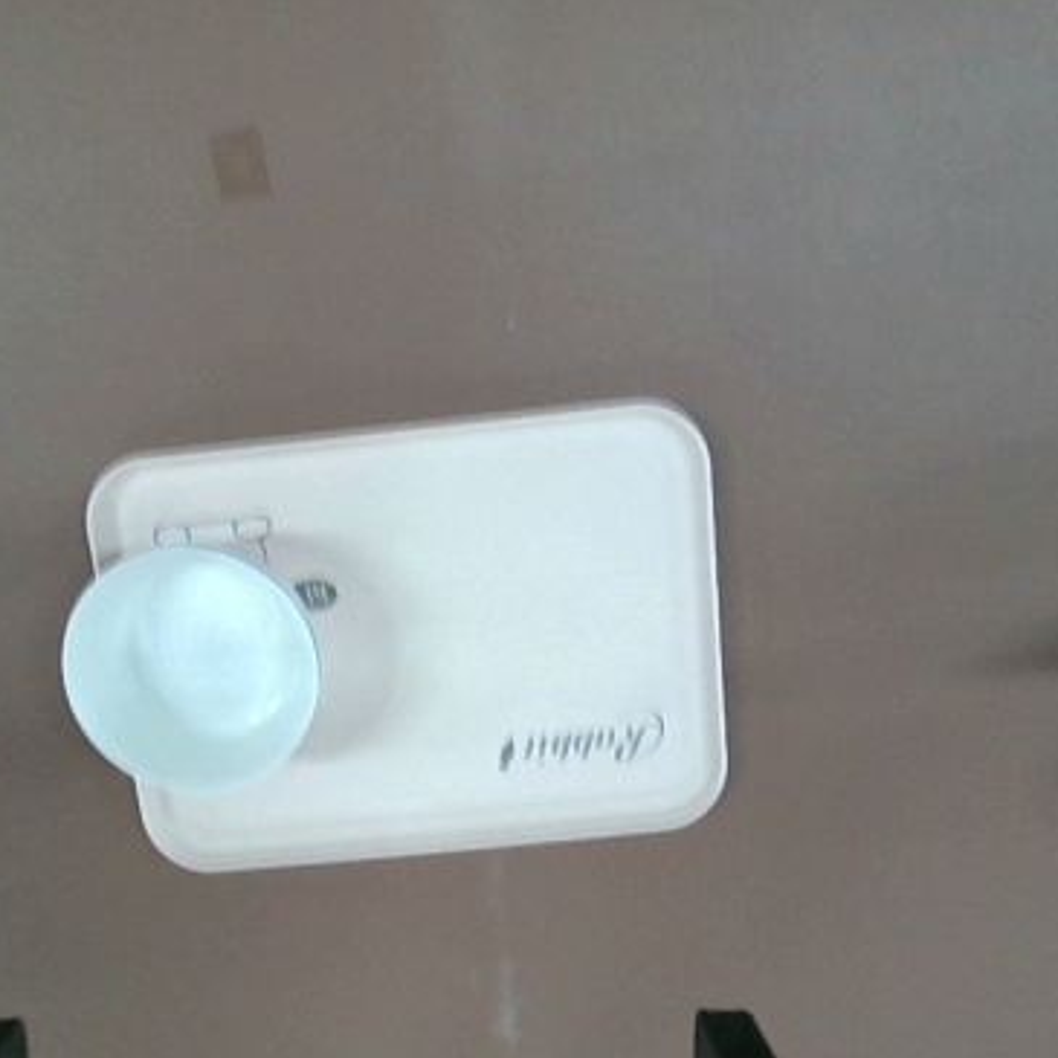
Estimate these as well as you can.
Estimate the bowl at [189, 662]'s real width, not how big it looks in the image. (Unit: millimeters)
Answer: Around 120 mm
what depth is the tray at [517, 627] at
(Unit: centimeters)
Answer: Around 56.9 cm
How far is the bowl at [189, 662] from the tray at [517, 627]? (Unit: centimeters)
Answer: Around 16.5 cm
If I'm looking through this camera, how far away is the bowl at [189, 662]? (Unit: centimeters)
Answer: Around 56.1 cm
